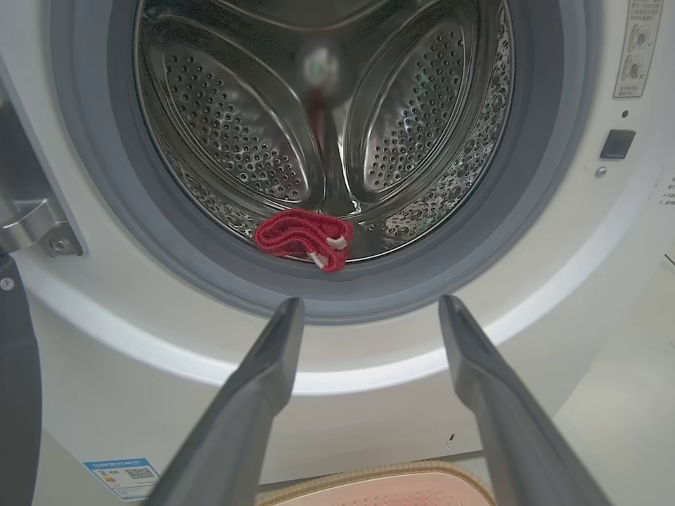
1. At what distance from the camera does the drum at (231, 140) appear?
Relative to the camera, the drum at (231, 140) sits at a depth of 53.3 centimeters.
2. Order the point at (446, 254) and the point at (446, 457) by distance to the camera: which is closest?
Looking at the point at (446, 254) and the point at (446, 457), the camera sits closer to the point at (446, 254).
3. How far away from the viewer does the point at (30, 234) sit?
The camera is separated from the point at (30, 234) by 19.5 centimeters.
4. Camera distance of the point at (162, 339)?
Looking through the camera, the point at (162, 339) is about 27.8 centimeters away.
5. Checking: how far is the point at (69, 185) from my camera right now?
Along the camera's viewing axis, the point at (69, 185) is 20.3 centimeters out.
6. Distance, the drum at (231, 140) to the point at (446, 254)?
The distance separating the drum at (231, 140) and the point at (446, 254) is roughly 39.6 centimeters.
